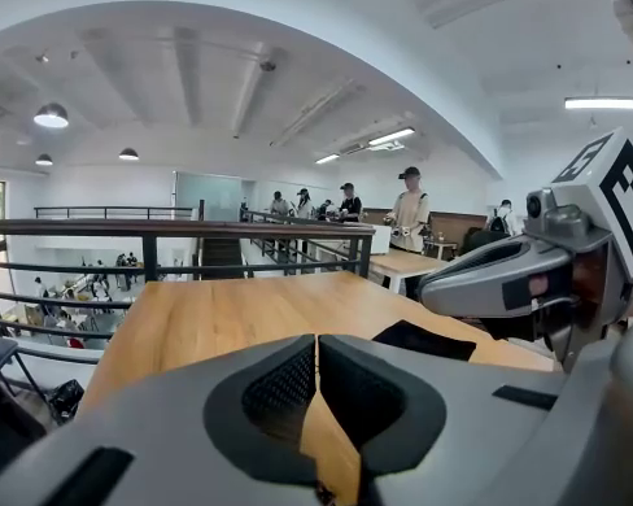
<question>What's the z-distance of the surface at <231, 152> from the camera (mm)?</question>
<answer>Around 5274 mm.</answer>
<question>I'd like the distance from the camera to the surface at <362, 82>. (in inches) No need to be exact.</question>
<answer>I'd say 46 in.</answer>
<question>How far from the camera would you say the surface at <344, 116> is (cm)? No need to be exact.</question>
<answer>Close to 384 cm.</answer>
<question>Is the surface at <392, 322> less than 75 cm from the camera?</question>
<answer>Yes</answer>
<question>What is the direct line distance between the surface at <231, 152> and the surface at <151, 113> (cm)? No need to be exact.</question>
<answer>255 cm or so.</answer>
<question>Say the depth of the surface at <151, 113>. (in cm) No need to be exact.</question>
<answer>Somewhere near 338 cm.</answer>
